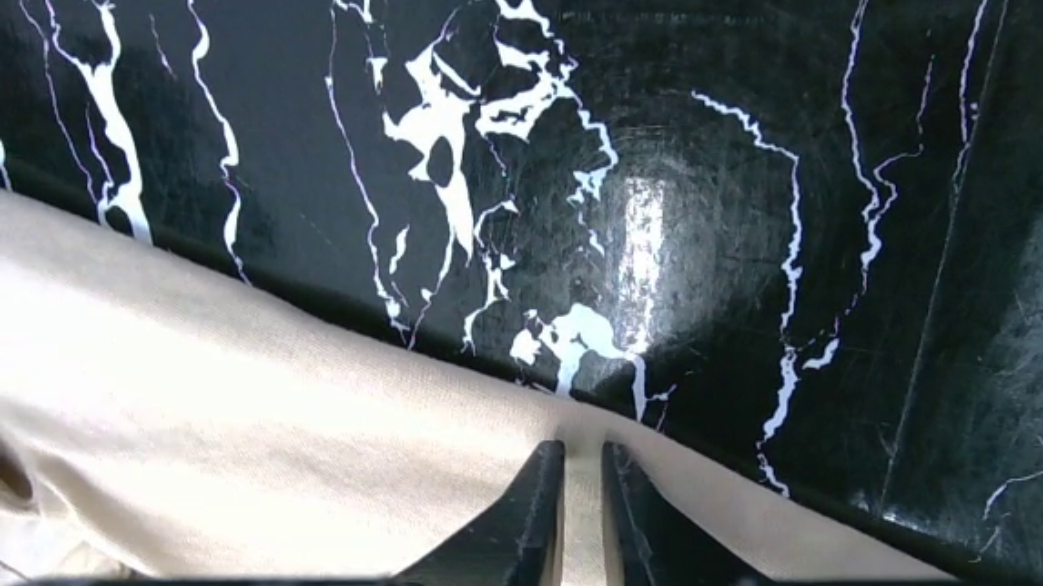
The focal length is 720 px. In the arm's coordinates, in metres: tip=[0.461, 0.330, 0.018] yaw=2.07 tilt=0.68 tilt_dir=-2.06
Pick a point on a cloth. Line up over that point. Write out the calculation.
Cloth: at (212, 432)
Spot straight below the gripper: (586, 455)
Error right in the picture ≈ -0.106 m
Error up in the picture ≈ -0.010 m (measured in the arm's xy plane; from this camera angle, the point appears above the landing spot)
Picture right, in the arm's axes = (cos(yaw), sin(yaw)) = (cos(2.07), sin(2.07)) = (-0.479, 0.878)
Picture up, in the arm's axes = (-sin(yaw), cos(yaw)) = (-0.878, -0.479)
Move = error right × picture right + error up × picture up = -0.106 × (-0.479, 0.878) + (-0.010) × (-0.878, -0.479) = (0.060, -0.088) m
Goal = tip + move = (0.461, 0.330) + (0.060, -0.088) = (0.521, 0.242) m
Length of the move = √(0.060² + (-0.088)²) = 0.107 m
Lined up already (within 0.02 m)? 0.107 ≥ 0.02, so no
